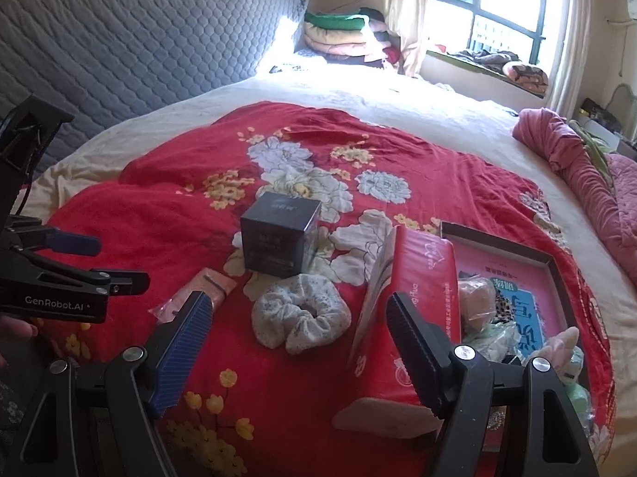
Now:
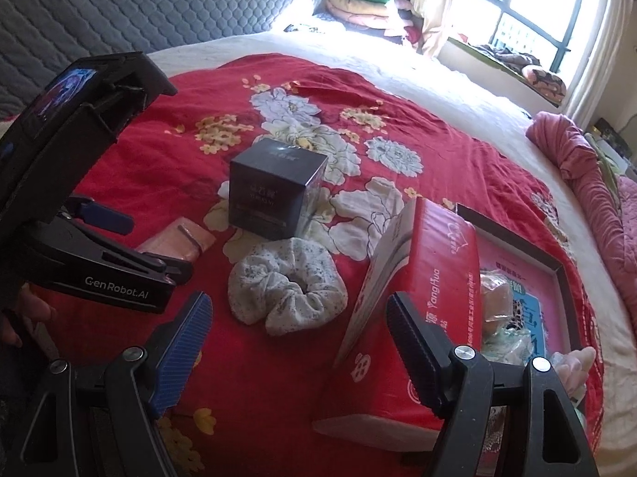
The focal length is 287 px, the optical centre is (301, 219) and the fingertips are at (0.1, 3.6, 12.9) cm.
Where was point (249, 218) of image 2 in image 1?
[261, 262]
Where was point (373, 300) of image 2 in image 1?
[368, 315]
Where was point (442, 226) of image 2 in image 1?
[419, 248]
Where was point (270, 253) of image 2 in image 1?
[283, 289]
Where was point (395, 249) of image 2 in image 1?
[381, 273]
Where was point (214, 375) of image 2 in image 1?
[248, 390]
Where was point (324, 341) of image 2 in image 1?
[335, 353]
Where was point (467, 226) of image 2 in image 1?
[444, 243]
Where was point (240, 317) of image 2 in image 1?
[265, 343]
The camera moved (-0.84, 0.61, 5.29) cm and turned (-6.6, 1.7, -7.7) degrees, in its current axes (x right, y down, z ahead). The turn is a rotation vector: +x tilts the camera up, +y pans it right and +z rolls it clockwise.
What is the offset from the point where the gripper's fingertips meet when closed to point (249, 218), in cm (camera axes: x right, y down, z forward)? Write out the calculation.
In image 1: (261, 262)
Lens distortion: small
Without the rotation = (261, 262) rotated by (6.6, -1.7, 7.7) degrees = (250, 223)
Parallax in y = 223 - 218 = 5 px, too small to triangulate
Depth by eye ≈ 27.4 cm
Right of the camera = (x - centre x) × depth / focal length = (249 - 301) × 27.4 / 287 = -5.0 cm
Down from the camera = (y - centre y) × depth / focal length = (218 - 219) × 27.4 / 287 = -0.1 cm
From the fingertips = (right, down, depth) - fingertips = (-5.0, -0.1, 27.4) - (0.1, 3.6, 12.9) = (-5.1, -3.7, 14.5) cm
Is that point where the fingertips would close? no
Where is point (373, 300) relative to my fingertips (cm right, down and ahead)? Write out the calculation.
In image 1: (368, 315)
Lens distortion: small
Without the rotation = (368, 315) rotated by (6.6, -1.7, 7.7) degrees = (346, 286)
Parallax in x = 346 - 373 = -27 px
Pixels from centre = 346 - 301 = 45 px
Depth = (focal length × move right - pixels from centre × move ahead) / parallax = (287 × (-0.84) - 45 × 5.29) / (-27) = (-241.08 - 238.05) / (-27) = -479.13 / (-27) = 17.7 cm
Right of the camera ≈ 4.6 cm
Down from the camera ≈ 5.2 cm
From the fingertips = (right, down, depth) - fingertips = (4.6, 5.2, 17.7) - (0.1, 3.6, 12.9) = (4.5, 1.6, 4.8) cm
Is that point where the fingertips would close? no
